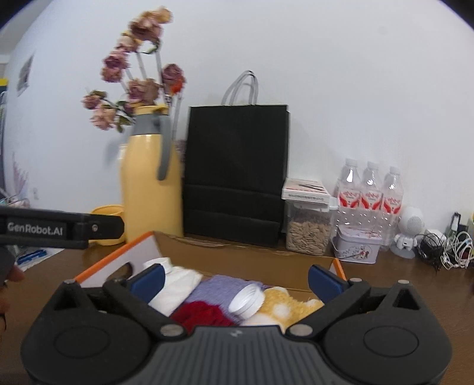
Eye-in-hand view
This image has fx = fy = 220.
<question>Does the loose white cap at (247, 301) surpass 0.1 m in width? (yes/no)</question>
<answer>No.</answer>
